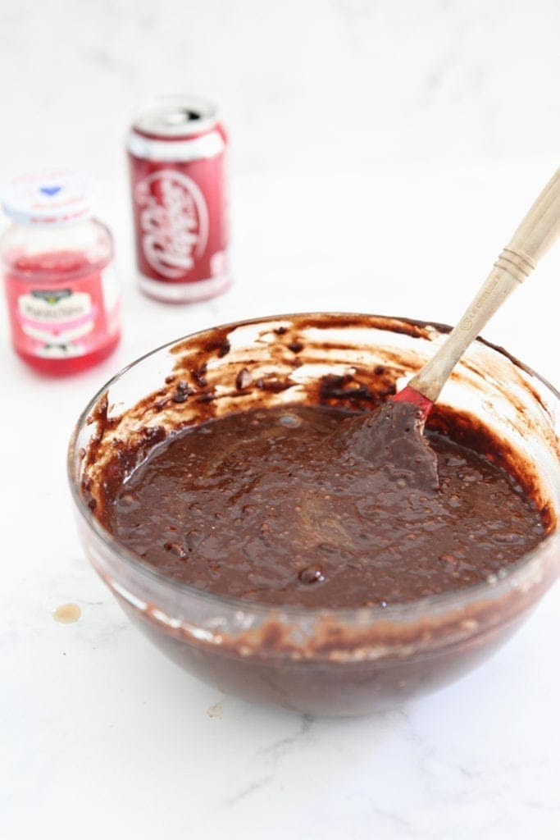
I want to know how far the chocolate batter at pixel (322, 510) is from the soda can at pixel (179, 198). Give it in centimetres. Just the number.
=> 29.9
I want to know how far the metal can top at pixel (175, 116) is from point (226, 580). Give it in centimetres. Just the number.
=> 36.3
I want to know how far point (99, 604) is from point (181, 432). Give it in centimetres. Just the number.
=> 10.0
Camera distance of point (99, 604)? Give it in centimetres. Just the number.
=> 79.7
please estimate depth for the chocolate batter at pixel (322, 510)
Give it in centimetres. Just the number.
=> 76.1
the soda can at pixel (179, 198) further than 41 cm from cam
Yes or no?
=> Yes.
